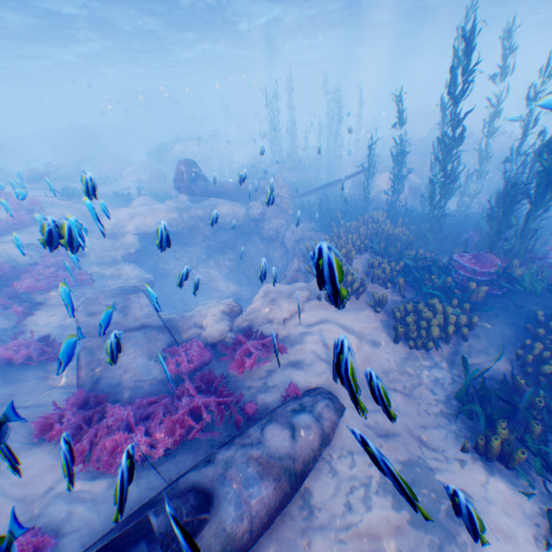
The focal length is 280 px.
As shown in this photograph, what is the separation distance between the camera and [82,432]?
5.08 meters

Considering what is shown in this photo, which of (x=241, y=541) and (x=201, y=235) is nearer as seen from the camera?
(x=241, y=541)

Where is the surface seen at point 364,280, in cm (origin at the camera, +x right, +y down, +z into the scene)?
(263, 14, 820)

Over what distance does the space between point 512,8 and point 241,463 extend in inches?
1635

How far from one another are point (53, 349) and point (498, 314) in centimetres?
1218

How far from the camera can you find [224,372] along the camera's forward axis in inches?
261

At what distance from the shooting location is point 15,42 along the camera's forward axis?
2619cm

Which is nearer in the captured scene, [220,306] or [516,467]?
[516,467]

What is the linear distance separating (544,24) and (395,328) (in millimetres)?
48242

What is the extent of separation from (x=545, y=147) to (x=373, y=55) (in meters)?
49.0

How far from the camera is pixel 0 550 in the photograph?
1392 mm

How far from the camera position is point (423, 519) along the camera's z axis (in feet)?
13.2

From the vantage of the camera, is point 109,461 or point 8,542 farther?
point 109,461

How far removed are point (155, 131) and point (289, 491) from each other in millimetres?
57336

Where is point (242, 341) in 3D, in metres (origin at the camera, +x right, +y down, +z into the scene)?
(-0.85, 1.67, 7.09)

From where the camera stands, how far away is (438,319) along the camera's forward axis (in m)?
6.61

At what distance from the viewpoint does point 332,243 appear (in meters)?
10.1

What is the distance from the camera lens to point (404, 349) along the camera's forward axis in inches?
269

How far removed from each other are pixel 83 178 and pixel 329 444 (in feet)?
21.0

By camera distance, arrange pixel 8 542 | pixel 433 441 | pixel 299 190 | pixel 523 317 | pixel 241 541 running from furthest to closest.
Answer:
pixel 299 190
pixel 523 317
pixel 433 441
pixel 241 541
pixel 8 542

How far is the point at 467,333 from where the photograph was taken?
21.4 ft

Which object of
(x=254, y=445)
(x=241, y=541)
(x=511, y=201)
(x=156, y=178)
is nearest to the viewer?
(x=241, y=541)

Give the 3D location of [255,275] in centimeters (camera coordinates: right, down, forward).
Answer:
(-120, -3, 1630)
